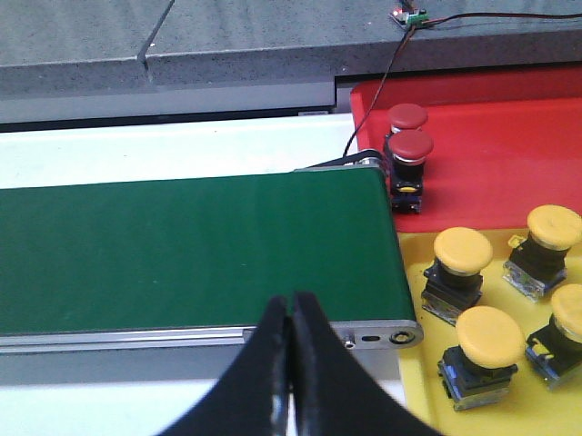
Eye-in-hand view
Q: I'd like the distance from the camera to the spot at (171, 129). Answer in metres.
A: Approximately 0.584 metres.
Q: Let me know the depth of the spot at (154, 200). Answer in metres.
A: Somewhere near 0.379 metres.
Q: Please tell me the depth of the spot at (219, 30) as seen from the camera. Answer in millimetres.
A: 553 millimetres from the camera.
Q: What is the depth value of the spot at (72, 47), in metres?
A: Maybe 0.550 metres.
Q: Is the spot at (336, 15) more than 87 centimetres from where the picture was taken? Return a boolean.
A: False
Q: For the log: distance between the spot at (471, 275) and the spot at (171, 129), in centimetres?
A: That's roughly 41.8 centimetres.
